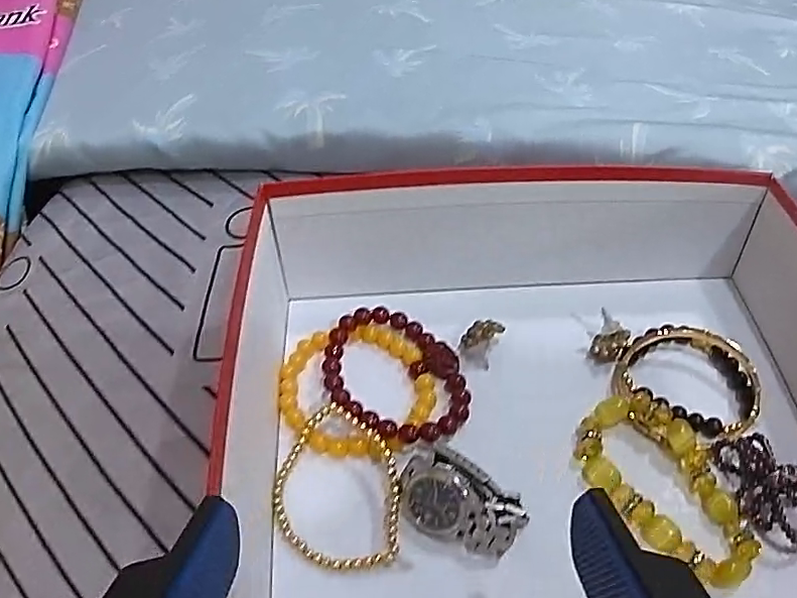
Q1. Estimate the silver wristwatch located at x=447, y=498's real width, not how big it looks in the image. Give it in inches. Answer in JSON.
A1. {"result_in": 1.1}

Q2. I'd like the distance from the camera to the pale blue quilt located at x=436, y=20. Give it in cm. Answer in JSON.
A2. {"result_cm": 41.2}

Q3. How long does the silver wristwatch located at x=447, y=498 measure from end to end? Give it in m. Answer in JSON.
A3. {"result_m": 0.044}

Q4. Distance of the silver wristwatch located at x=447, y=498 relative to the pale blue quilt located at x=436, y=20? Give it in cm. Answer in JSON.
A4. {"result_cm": 35.6}

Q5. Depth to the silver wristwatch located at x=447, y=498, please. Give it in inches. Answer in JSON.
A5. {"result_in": 7.8}

